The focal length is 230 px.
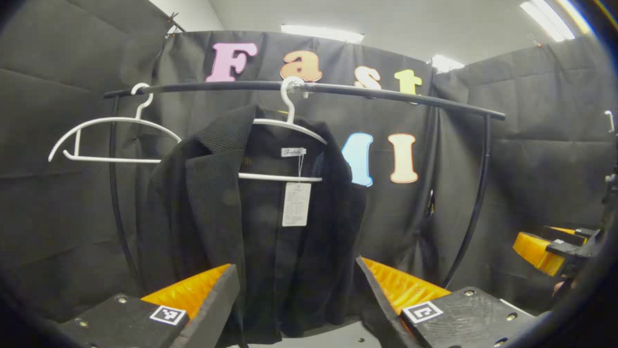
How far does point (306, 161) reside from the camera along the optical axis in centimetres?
38.5

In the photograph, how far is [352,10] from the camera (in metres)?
2.04

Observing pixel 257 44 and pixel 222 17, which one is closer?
pixel 257 44

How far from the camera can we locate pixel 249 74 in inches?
44.60

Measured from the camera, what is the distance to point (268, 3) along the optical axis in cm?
205.7

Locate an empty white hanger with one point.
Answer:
(109, 138)

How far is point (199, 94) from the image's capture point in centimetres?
111.0

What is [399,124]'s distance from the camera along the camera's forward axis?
108.0cm

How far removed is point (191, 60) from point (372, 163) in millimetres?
1293

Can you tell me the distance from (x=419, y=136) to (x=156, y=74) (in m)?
1.62

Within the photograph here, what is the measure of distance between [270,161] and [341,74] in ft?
3.47

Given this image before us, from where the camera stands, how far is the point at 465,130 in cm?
90.5

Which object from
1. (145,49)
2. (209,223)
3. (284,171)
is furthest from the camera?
(145,49)

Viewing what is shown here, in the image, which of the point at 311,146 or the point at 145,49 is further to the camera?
the point at 145,49

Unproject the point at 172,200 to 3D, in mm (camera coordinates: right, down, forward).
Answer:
(-159, 39, 223)

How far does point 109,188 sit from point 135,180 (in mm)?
241

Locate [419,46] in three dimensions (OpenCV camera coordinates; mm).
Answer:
(1712, -2070, 2493)

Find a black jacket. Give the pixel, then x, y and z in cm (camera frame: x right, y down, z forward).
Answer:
(258, 227), at (-8.2, 10.2, 35.6)

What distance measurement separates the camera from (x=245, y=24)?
256.9 centimetres

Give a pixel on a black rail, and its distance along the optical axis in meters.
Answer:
(335,90), 0.329 meters
